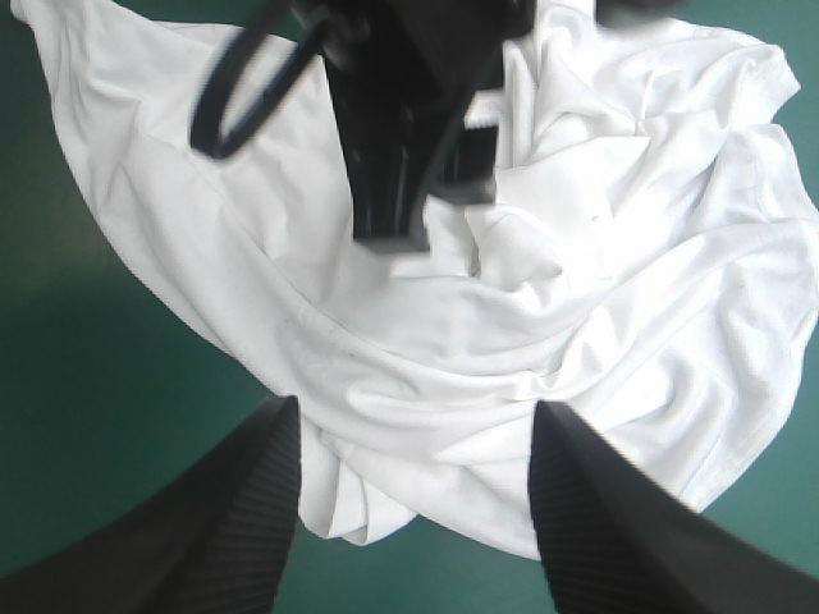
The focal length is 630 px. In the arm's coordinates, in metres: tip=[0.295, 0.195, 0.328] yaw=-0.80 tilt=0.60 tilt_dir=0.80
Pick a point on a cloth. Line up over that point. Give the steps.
Cloth: at (632, 284)
Going straight down, the gripper lands at: (414, 434)
Offset right in the picture: about 0.125 m
Offset up in the picture: about 0.087 m
Picture right, in the arm's axes = (cos(yaw), sin(yaw)) = (cos(-0.80), sin(-0.80)) = (0.697, -0.717)
Picture up, in the arm's axes = (-sin(yaw), cos(yaw)) = (0.717, 0.697)
Move = offset right * picture right + offset up * picture up = 0.125 * (0.697, -0.717) + 0.087 * (0.717, 0.697) = (0.150, -0.029) m
New position = tip + move = (0.295, 0.195) + (0.150, -0.029) = (0.445, 0.166) m
Distance to move = sqrt(0.150^2 + (-0.029)^2) = 0.153 m
Already lined up (within 0.02 m)? 0.153 >= 0.02, so no
